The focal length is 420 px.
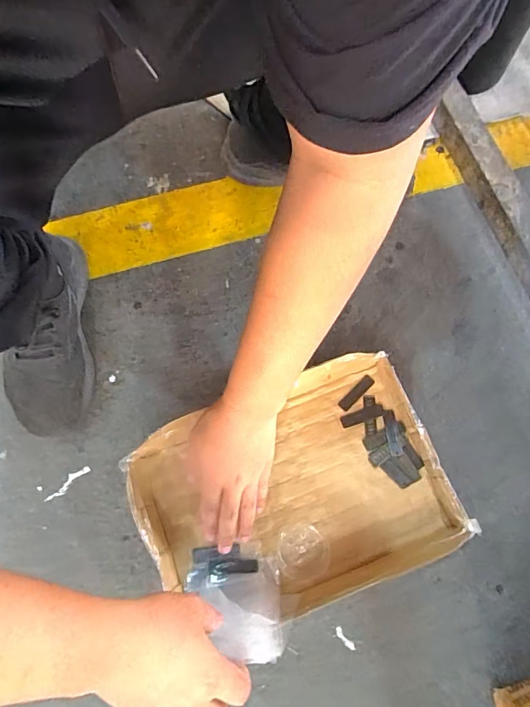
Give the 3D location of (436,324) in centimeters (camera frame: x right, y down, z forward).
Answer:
(24.8, -4.1, 60.6)

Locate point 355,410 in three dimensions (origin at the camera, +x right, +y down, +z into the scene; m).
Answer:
(0.122, 0.077, 0.564)

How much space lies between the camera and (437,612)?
1.621 ft

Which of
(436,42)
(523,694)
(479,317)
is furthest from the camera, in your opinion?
(479,317)

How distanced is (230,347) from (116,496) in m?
0.251

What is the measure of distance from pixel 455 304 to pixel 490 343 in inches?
2.90

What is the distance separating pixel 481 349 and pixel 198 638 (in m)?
0.505

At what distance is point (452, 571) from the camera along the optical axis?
0.503 meters

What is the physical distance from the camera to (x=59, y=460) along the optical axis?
1.829 feet

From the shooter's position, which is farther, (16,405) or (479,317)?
(479,317)

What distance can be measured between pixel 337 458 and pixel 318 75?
43.6 cm

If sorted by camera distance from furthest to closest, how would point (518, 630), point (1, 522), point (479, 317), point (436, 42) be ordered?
point (479, 317), point (1, 522), point (518, 630), point (436, 42)

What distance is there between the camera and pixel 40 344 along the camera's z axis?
0.524 meters

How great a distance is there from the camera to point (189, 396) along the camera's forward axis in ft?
1.915

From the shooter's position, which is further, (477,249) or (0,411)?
(477,249)

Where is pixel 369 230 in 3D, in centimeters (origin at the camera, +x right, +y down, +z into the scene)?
(7.8, -9.2, 31.4)

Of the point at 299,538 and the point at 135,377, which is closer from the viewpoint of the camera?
the point at 299,538

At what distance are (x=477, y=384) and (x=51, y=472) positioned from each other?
0.591 m

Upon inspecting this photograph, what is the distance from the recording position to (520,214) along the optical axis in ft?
1.930

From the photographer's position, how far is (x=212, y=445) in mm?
449

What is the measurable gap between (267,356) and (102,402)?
30.8 cm

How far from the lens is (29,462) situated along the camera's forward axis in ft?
1.823

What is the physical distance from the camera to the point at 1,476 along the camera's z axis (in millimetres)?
553
